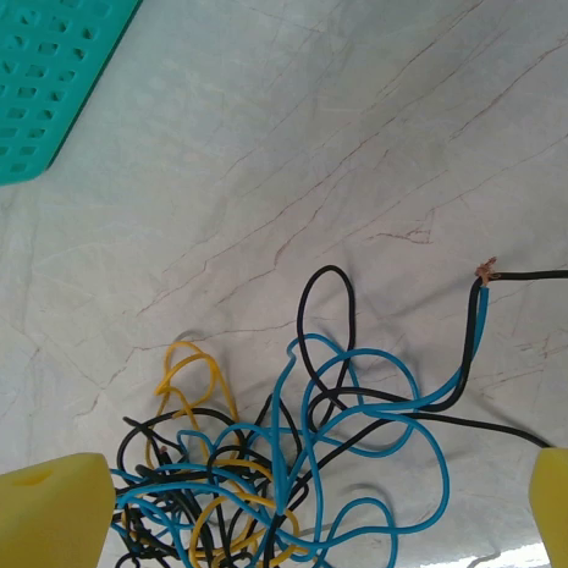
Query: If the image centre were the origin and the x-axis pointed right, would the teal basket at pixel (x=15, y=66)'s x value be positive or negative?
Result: negative
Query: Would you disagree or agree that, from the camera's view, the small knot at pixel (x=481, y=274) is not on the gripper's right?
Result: disagree
